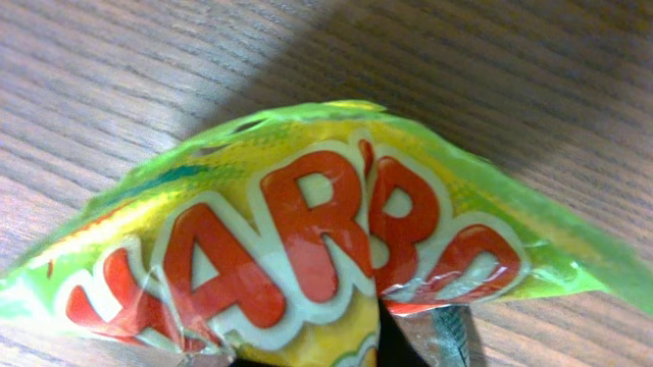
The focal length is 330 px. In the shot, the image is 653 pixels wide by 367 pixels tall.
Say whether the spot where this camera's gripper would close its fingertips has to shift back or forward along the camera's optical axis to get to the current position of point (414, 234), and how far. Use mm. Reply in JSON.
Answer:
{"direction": "back", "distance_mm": 22}

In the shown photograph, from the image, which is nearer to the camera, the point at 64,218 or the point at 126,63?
the point at 126,63

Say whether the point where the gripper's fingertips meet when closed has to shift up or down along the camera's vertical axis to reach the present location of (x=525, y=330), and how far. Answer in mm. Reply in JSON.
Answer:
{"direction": "down", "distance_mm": 17}

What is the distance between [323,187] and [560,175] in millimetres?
71

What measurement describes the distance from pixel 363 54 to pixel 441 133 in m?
0.029

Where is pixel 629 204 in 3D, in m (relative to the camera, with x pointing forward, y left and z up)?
(0.094, -0.086, -0.006)

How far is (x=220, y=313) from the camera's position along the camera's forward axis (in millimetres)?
64

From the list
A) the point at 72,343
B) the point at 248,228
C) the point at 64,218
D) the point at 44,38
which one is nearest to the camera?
the point at 248,228

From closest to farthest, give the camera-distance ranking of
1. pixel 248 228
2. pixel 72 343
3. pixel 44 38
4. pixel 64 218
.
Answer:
1. pixel 248 228
2. pixel 44 38
3. pixel 64 218
4. pixel 72 343

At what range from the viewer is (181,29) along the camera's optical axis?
3.29 inches

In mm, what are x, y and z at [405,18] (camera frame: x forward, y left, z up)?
(79, -18, 40)

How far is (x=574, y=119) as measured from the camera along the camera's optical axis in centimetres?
8.6

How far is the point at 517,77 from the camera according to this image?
8.3 centimetres

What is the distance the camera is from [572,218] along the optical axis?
0.096 m

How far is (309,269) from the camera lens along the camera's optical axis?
0.063 meters

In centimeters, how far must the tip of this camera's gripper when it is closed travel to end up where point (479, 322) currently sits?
5.8

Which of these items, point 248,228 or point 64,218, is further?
point 64,218

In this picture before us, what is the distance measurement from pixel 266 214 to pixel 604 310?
0.118 m

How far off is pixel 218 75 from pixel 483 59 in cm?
6.8

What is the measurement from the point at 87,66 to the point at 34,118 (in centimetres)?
2.5

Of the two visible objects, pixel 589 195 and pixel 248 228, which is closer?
pixel 248 228

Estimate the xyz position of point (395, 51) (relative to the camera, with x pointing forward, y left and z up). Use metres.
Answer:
(0.082, -0.017, 0.033)

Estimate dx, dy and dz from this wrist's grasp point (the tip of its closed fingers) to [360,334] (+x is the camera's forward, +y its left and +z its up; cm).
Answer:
(-3.3, -0.7, 0.5)

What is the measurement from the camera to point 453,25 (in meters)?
0.079

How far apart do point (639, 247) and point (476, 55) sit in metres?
0.078

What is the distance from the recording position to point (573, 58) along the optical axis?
8.0cm

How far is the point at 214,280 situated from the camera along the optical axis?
2.54 inches
